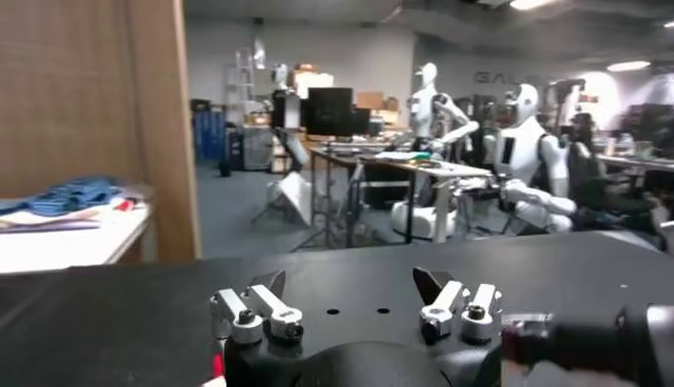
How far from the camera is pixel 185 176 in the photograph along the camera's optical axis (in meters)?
0.993

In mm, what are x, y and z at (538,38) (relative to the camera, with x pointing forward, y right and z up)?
(5943, 3486, 2715)

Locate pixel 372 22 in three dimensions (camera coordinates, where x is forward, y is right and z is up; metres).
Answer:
(6.471, 0.650, 3.237)

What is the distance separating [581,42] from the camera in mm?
5751

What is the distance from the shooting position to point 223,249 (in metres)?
2.721

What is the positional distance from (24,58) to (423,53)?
6.337 m

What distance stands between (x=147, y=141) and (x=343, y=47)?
604.2 centimetres

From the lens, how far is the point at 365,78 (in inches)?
264.21

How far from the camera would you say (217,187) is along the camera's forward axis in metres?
4.769

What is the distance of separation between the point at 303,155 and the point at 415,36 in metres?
3.956

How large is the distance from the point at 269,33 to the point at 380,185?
166.62 inches

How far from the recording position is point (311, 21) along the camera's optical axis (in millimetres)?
6510

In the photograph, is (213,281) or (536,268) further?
(536,268)

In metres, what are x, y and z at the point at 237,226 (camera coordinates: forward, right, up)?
(3.256, -0.943, -0.298)

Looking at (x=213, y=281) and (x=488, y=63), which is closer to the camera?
(x=213, y=281)

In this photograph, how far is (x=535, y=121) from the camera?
1.974m

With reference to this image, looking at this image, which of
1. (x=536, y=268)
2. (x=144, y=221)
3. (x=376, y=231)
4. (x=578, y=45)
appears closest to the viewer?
(x=536, y=268)

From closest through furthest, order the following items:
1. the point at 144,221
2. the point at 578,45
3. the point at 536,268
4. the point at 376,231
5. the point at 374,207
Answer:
1. the point at 536,268
2. the point at 144,221
3. the point at 376,231
4. the point at 374,207
5. the point at 578,45

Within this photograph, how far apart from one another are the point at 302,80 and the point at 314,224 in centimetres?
419.5

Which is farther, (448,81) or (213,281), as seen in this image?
(448,81)

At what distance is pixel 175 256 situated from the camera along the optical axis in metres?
1.113

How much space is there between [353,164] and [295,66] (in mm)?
5038

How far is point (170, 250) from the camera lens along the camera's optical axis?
3.714ft
